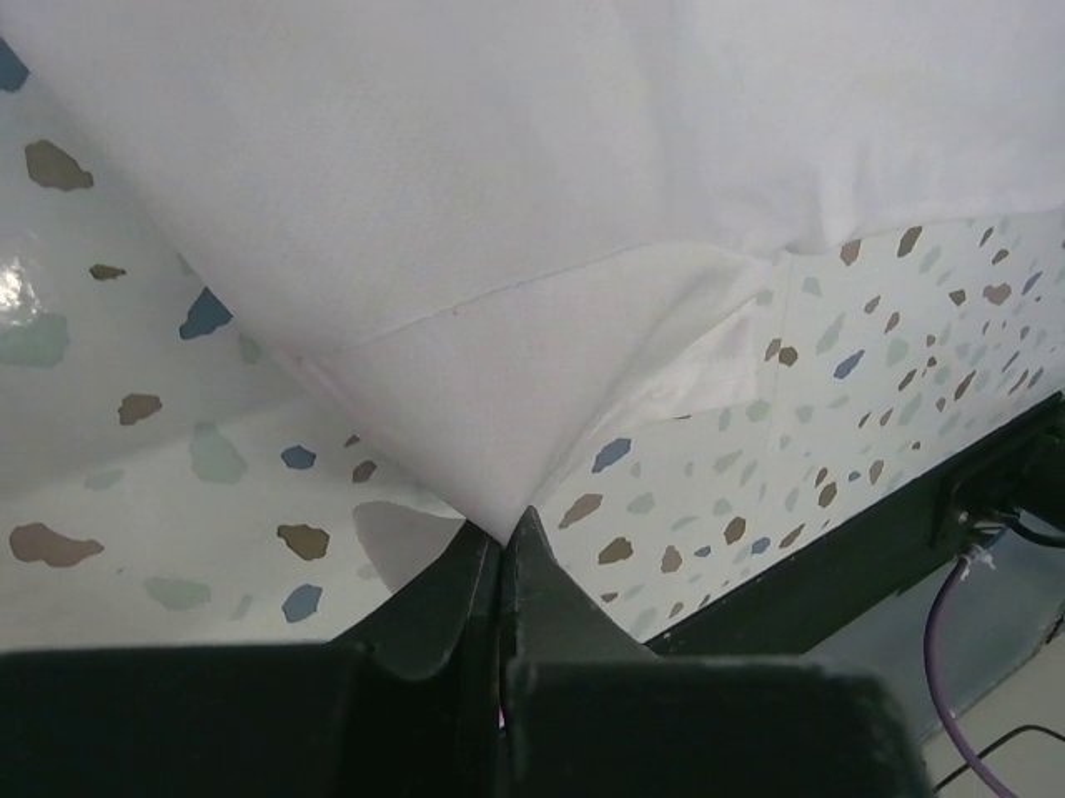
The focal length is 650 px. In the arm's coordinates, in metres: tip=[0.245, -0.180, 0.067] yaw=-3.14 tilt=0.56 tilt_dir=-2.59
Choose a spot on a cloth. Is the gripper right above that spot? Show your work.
Cloth: at (496, 220)
Spot straight below the gripper: (434, 413)
Offset right in the image: about 0.026 m
Offset up in the image: about 0.048 m
Image right, in the arm's axes = (cos(yaw), sin(yaw)) = (cos(-3.14), sin(-3.14)) = (-1.000, -0.002)
Image up, in the arm's axes = (-sin(yaw), cos(yaw)) = (0.002, -1.000)
Move = offset right * image right + offset up * image up = 0.026 * (-1.000, -0.002) + 0.048 * (0.002, -1.000) = (-0.026, -0.048) m
Target = tip + move = (0.245, -0.180) + (-0.026, -0.048) = (0.219, -0.228) m
Length of the move = sqrt((-0.026)^2 + (-0.048)^2) = 0.055 m
Lined up (within 0.02 m)? 0.055 >= 0.02, so no
